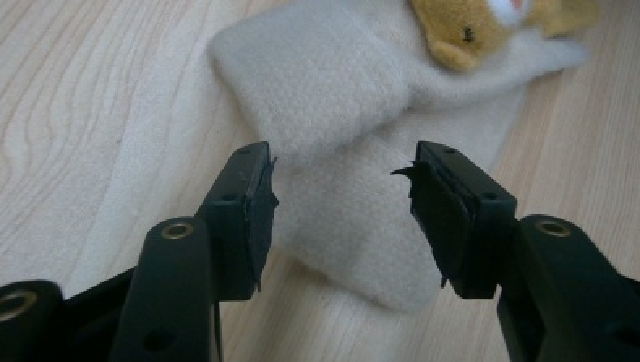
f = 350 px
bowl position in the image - Not in view.
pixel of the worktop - (75, 88)
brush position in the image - Brush not found.
